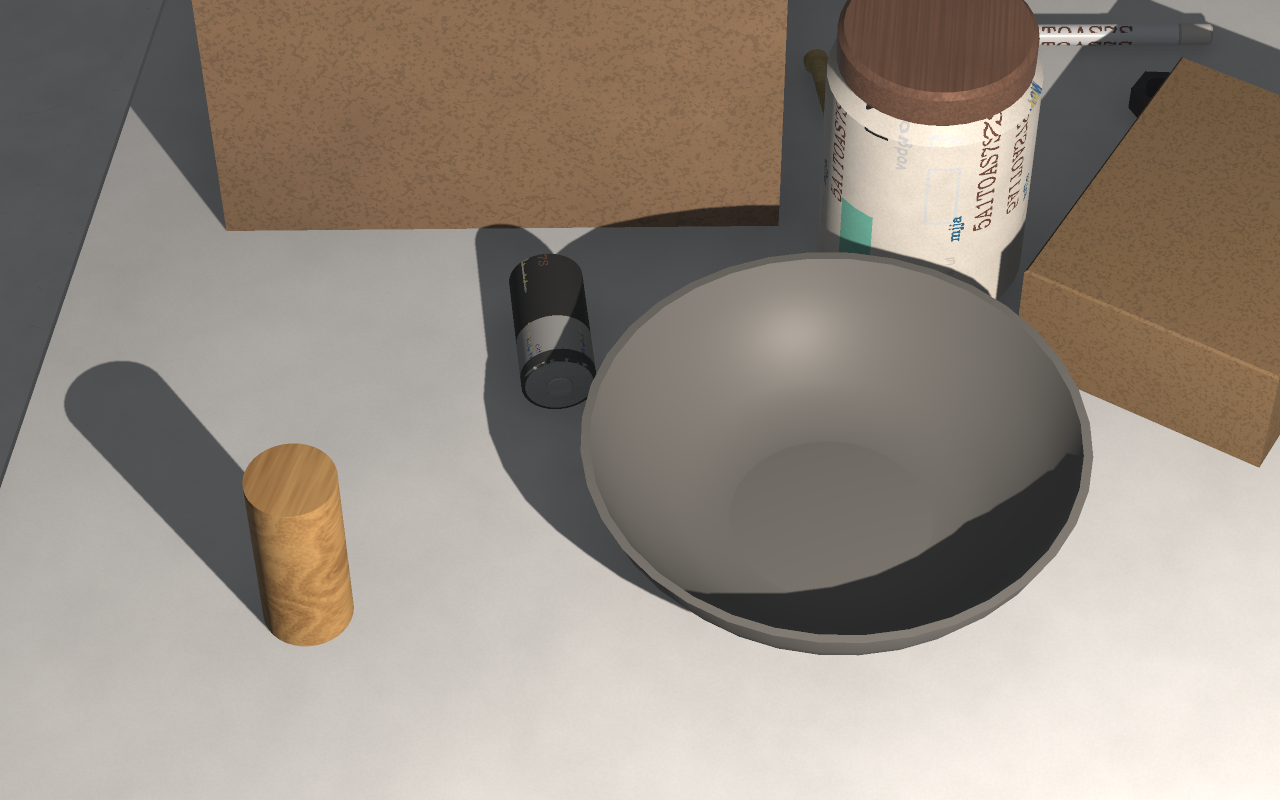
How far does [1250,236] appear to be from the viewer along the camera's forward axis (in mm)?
1056

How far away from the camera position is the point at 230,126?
42.71 inches

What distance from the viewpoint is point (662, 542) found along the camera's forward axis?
100.9 cm

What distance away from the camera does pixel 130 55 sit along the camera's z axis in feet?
8.290

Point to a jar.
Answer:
(931, 135)

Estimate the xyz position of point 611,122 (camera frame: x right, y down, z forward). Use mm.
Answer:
(-10, -97, 1085)

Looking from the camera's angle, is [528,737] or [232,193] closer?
[528,737]

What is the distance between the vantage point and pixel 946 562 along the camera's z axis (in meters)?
1.017

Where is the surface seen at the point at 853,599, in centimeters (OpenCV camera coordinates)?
(6.9, 6.5, 100.8)

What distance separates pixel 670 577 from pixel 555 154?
7.17 inches

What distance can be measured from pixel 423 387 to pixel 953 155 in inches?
7.90

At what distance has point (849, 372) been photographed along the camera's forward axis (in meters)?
1.060

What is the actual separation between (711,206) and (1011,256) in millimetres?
111

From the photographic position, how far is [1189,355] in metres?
1.030

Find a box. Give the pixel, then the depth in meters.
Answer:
(1176, 267), 1.046 meters

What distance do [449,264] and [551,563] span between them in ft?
0.464

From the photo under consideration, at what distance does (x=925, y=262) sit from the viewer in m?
1.062

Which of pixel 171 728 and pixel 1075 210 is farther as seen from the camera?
pixel 1075 210
